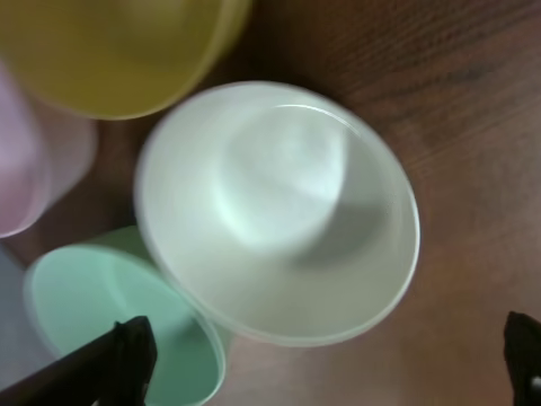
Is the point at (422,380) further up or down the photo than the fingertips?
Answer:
down
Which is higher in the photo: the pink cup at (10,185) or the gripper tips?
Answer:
the pink cup at (10,185)
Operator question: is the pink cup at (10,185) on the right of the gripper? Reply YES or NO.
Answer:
NO
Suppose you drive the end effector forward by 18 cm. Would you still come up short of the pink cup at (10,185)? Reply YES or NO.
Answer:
NO
